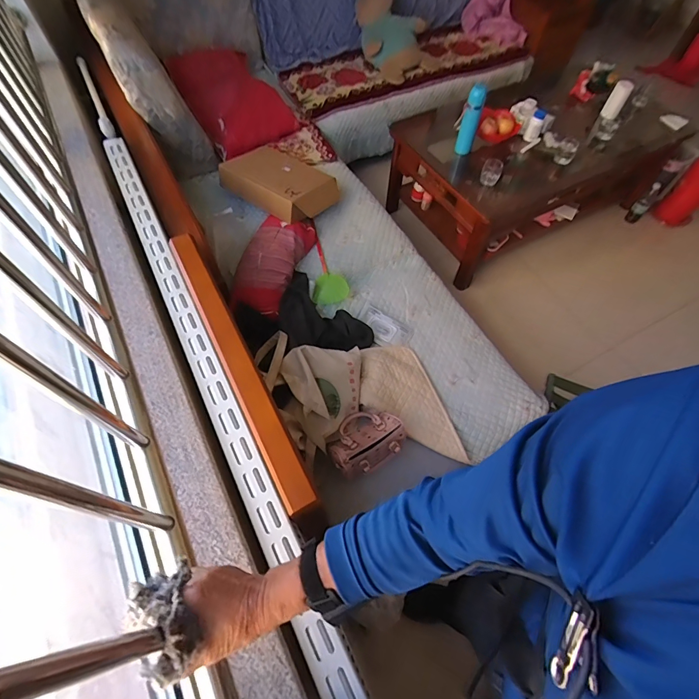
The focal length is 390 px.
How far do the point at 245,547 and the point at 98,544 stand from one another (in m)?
0.214

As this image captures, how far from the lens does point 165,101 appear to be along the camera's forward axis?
139.6 centimetres

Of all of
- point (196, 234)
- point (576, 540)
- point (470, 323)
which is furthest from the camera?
point (470, 323)

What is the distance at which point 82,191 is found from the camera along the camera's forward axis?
113.4 centimetres

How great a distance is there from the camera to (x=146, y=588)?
0.423 metres

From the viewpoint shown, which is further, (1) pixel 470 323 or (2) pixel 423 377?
(1) pixel 470 323

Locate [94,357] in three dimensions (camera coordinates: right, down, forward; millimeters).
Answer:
(-377, 12, 577)

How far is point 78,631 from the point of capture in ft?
1.438

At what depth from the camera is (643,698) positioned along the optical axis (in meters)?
0.182

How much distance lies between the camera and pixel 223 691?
44.4 cm

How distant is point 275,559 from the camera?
2.166 ft

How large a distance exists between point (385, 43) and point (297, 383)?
2.325m

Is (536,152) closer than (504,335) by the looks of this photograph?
Yes

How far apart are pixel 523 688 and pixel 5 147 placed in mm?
1030

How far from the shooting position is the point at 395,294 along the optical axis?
1.359m

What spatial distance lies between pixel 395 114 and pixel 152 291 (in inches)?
77.45

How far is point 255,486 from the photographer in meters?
0.723

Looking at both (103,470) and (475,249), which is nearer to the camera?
(103,470)

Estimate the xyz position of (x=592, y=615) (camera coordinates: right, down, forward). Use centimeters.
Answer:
(13.1, 14.4, 20.6)

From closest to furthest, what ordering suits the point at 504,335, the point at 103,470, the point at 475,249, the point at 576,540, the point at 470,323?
the point at 576,540 → the point at 103,470 → the point at 470,323 → the point at 475,249 → the point at 504,335

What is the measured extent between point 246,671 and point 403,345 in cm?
90.0

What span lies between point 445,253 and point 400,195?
44.9 cm

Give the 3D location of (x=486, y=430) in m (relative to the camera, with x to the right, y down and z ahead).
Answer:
(0.403, 0.239, 1.124)
